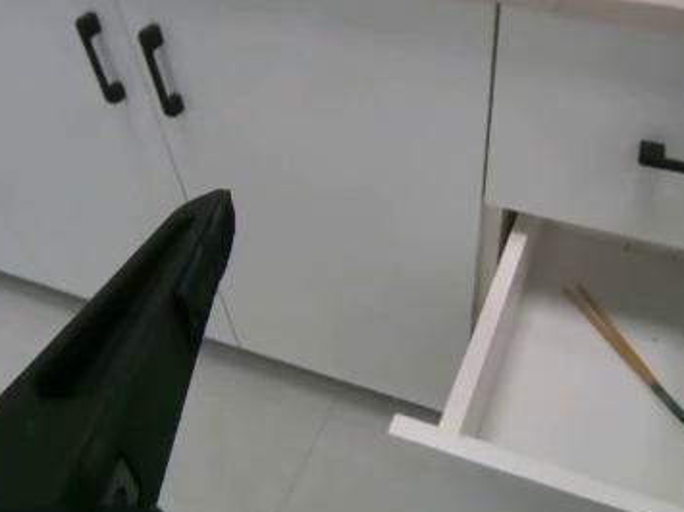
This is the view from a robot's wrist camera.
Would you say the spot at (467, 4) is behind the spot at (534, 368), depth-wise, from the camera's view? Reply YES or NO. NO
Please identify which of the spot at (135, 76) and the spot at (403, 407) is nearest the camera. spot at (135, 76)
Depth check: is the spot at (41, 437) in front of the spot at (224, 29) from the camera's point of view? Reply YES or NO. YES
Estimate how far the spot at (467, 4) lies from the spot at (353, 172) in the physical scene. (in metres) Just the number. 0.228
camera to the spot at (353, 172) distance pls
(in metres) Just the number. 0.668
